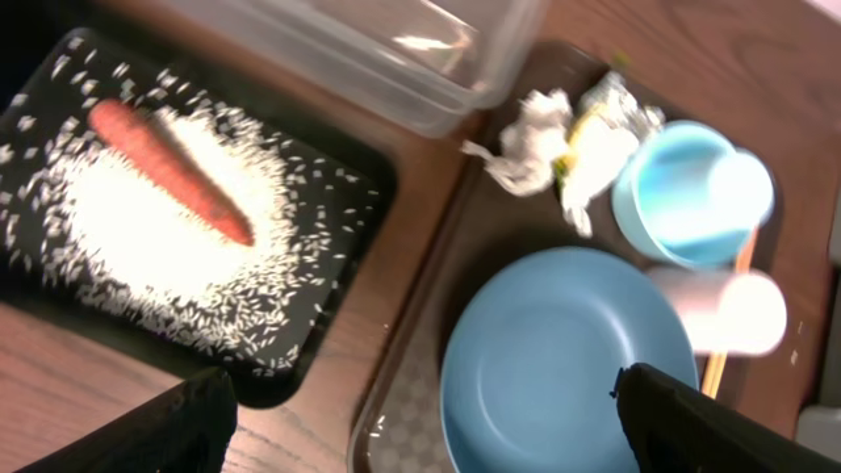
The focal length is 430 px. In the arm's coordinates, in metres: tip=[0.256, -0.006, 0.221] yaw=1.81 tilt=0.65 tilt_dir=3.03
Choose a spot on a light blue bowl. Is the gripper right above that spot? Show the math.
Light blue bowl: at (570, 317)
Where the gripper would land: (344, 326)
Error right in the image: about 0.185 m
Error up in the image: about 0.006 m
Image right, in the arm's axes = (cos(yaw), sin(yaw)) = (cos(1.81), sin(1.81)) = (-0.237, 0.972)
Image up, in the arm's axes = (-sin(yaw), cos(yaw)) = (-0.972, -0.237)
Move = error right * image right + error up * image up = 0.185 * (-0.237, 0.972) + 0.006 * (-0.972, -0.237) = (-0.050, 0.178) m
New position = tip + move = (0.256, -0.006) + (-0.050, 0.178) = (0.206, 0.172) m
Distance to move = sqrt((-0.050)^2 + 0.178^2) = 0.185 m
Lined up (within 0.02 m)? 0.185 >= 0.02, so no
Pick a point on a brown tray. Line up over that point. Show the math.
Brown tray: at (501, 227)
Where the gripper would land: (344, 326)
Error right in the image: about 0.124 m
Error up in the image: about 0.079 m
Image right, in the arm's axes = (cos(yaw), sin(yaw)) = (cos(1.81), sin(1.81)) = (-0.237, 0.972)
Image up, in the arm's axes = (-sin(yaw), cos(yaw)) = (-0.972, -0.237)
Move = error right * image right + error up * image up = 0.124 * (-0.237, 0.972) + 0.079 * (-0.972, -0.237) = (-0.106, 0.102) m
New position = tip + move = (0.256, -0.006) + (-0.106, 0.102) = (0.150, 0.096) m
Distance to move = sqrt((-0.106)^2 + 0.102^2) = 0.147 m
Lined up already (within 0.02 m)? 0.147 >= 0.02, so no
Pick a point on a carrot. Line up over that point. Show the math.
Carrot: at (121, 126)
Where the gripper would land: (344, 326)
Error right in the image: about -0.148 m
Error up in the image: about 0.128 m
Image right, in the arm's axes = (cos(yaw), sin(yaw)) = (cos(1.81), sin(1.81)) = (-0.237, 0.972)
Image up, in the arm's axes = (-sin(yaw), cos(yaw)) = (-0.972, -0.237)
Move = error right * image right + error up * image up = -0.148 * (-0.237, 0.972) + 0.128 * (-0.972, -0.237) = (-0.089, -0.174) m
New position = tip + move = (0.256, -0.006) + (-0.089, -0.174) = (0.167, -0.180) m
Distance to move = sqrt((-0.089)^2 + (-0.174)^2) = 0.195 m
Lined up already (within 0.02 m)? 0.195 >= 0.02, so no
